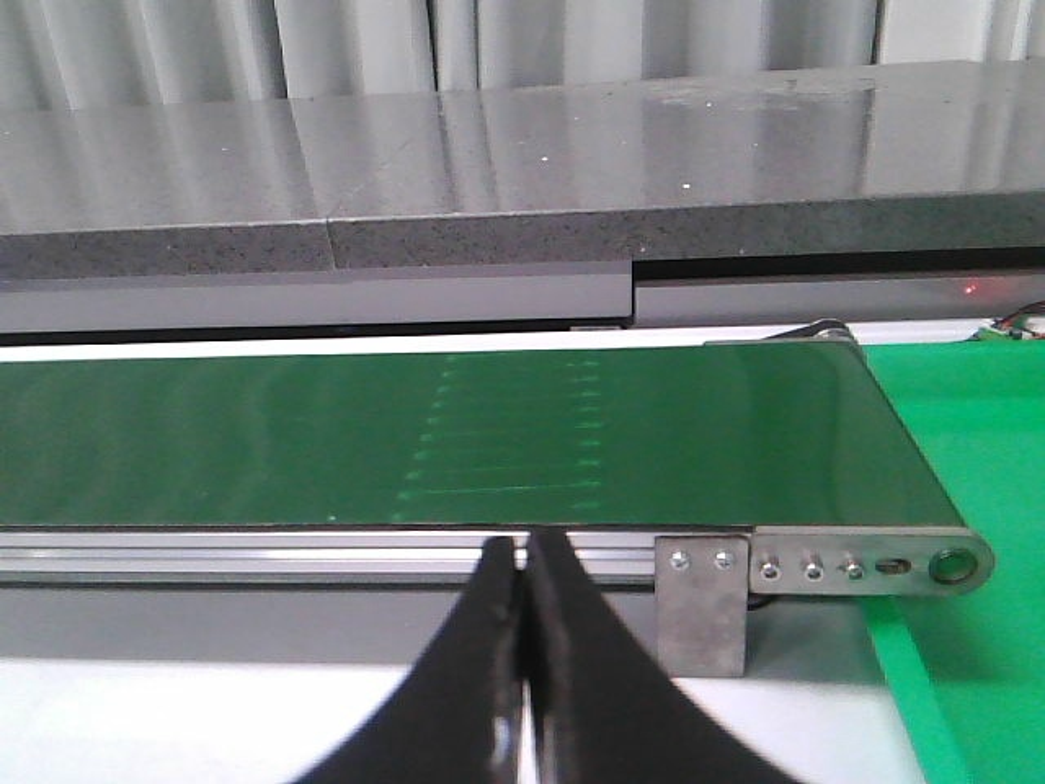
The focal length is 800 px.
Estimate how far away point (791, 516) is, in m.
0.294
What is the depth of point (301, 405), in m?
0.393
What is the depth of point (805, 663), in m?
0.324
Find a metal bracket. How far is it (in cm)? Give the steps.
Position in the image: (702, 570)
Endpoints: (657, 605), (747, 605)
Apparent size = 747 − 657 = 90 px
Physical size ≈ 3.3 cm
Distance from the camera = focal length × physical size / apparent size = 800 × 3.3 / 90 = 29.3 cm
